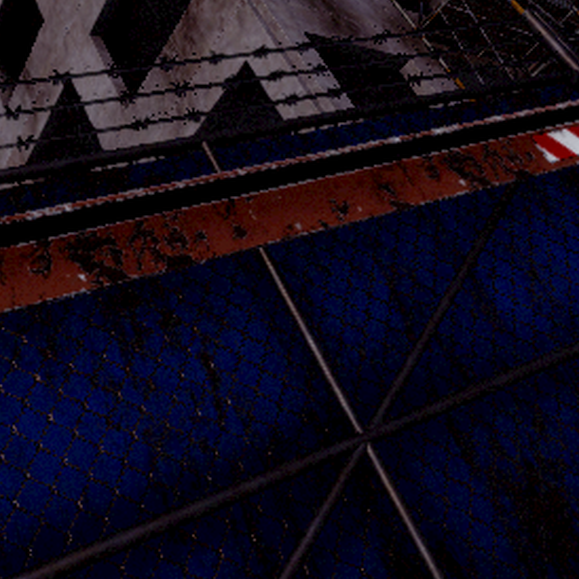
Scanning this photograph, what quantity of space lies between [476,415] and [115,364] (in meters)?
1.13

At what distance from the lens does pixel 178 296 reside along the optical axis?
2024 millimetres

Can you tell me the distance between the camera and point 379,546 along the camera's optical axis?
6.18ft

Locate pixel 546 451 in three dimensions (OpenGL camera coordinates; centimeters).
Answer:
(78, -49, -223)

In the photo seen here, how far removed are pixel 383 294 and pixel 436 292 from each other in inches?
8.1

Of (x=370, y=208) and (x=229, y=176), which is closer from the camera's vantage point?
(x=229, y=176)

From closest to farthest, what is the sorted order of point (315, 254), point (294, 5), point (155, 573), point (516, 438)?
1. point (155, 573)
2. point (516, 438)
3. point (315, 254)
4. point (294, 5)

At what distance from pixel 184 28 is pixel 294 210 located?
10.5 m

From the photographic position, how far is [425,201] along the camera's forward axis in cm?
210

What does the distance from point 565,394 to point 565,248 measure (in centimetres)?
61

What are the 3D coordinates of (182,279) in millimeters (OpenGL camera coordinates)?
(-340, 32, -2093)

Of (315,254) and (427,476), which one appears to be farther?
(315,254)

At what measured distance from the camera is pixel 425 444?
206 cm

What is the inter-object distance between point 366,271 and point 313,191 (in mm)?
487

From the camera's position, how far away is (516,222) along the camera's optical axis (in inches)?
108

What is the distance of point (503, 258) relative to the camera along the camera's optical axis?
2.61 meters

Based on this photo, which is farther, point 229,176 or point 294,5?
point 294,5

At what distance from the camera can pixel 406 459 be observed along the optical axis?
2046mm

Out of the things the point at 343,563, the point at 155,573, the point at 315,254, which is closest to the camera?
the point at 155,573

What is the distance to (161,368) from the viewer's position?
1.92 meters

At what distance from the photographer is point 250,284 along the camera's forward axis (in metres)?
2.17

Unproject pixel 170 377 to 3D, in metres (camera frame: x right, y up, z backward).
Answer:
(-0.34, -0.24, -1.89)

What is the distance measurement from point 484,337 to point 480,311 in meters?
0.10
